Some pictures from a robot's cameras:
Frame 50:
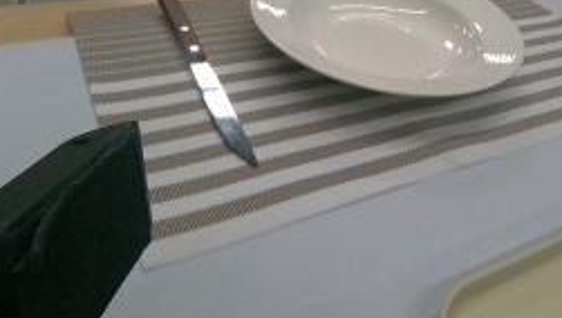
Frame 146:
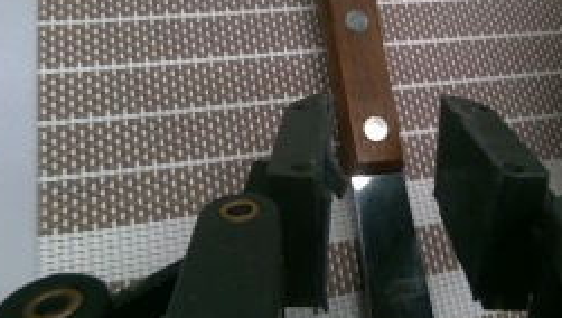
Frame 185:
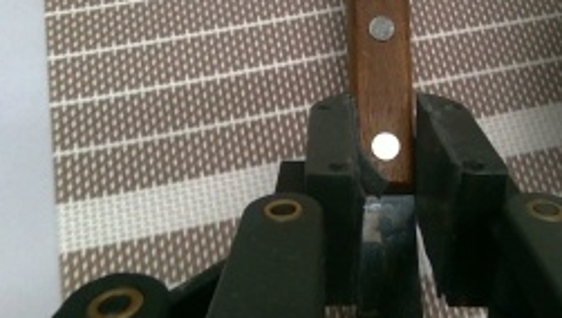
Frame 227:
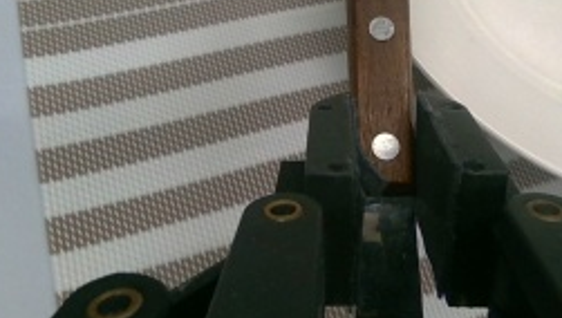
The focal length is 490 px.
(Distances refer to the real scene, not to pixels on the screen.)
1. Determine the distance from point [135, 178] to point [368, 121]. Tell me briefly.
Approximately 91 mm.
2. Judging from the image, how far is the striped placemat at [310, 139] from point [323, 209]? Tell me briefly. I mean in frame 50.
Around 56 mm, point to point.
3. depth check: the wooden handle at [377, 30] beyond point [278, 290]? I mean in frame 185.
Yep.
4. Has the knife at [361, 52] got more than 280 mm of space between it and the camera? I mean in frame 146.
Nope.
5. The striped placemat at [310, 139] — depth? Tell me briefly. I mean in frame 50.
Somewhere near 305 mm.
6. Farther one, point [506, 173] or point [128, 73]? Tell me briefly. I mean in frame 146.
Point [128, 73].
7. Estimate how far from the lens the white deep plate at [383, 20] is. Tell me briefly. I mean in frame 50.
Looks like 409 mm.
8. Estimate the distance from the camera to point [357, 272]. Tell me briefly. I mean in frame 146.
Approximately 111 mm.
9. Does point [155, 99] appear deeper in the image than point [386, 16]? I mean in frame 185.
Yep.
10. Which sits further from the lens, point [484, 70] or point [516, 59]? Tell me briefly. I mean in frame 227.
Point [516, 59] is farther.
